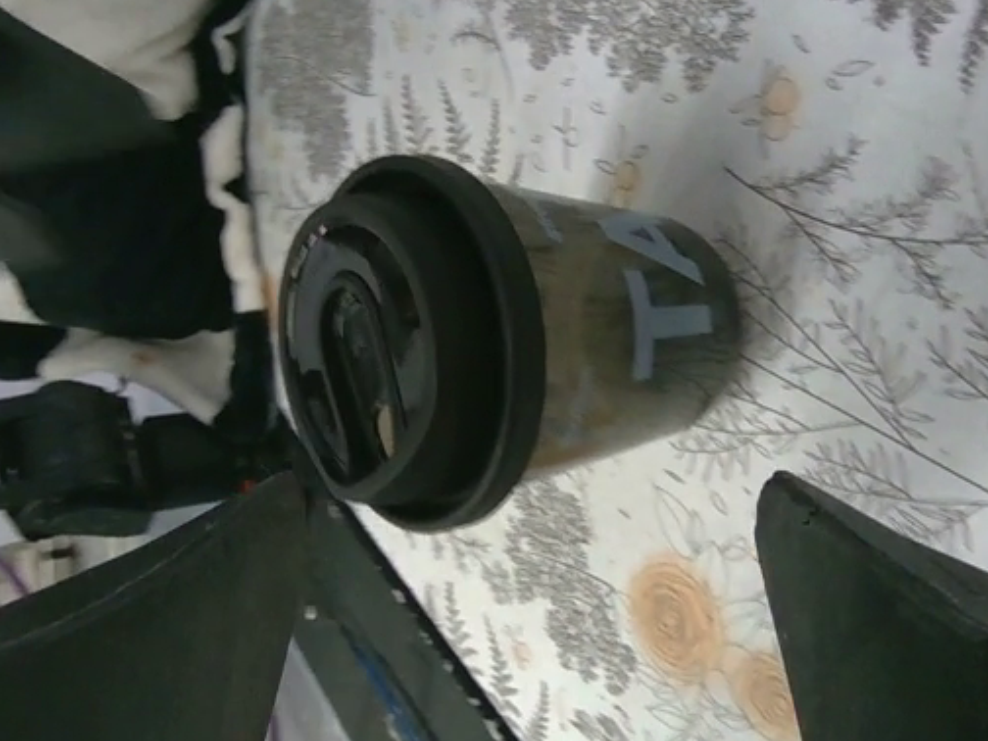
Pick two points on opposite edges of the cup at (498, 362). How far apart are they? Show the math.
Actual size: about 7.7 cm
Edge pixels: (456, 526), (542, 194)
Apparent size = sqrt((542 - 456)^2 + (526 - 194)^2) = 343 px
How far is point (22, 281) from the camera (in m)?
0.526
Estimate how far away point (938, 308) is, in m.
0.201
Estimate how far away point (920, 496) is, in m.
0.208
